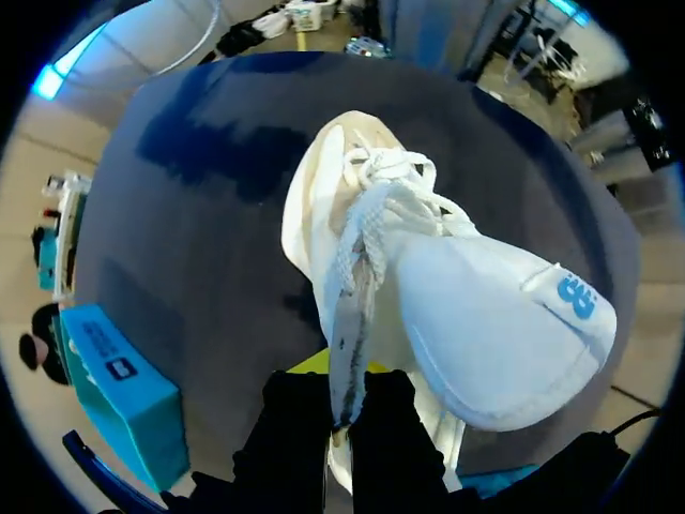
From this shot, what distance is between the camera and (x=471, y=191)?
0.787 ft

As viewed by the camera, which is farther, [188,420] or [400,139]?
[188,420]

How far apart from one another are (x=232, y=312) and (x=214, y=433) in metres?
0.252

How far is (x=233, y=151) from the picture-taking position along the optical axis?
27.7cm

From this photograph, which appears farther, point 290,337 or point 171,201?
point 171,201

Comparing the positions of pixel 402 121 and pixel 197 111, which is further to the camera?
pixel 197 111

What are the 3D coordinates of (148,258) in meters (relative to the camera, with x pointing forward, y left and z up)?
(0.292, 0.338, 0.007)

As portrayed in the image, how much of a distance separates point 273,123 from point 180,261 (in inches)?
9.72

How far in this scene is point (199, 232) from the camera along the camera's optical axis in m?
0.278

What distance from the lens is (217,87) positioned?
29.3 cm

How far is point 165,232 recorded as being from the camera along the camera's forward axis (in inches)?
11.33

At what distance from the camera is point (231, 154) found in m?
0.278

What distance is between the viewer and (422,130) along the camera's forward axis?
0.249 metres

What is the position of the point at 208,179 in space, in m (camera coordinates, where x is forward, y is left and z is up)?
(0.281, 0.198, 0.124)

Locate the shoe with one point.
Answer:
(353, 213)

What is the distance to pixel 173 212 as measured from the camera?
287mm

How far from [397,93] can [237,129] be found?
24.7 cm

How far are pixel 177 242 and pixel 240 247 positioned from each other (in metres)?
0.126
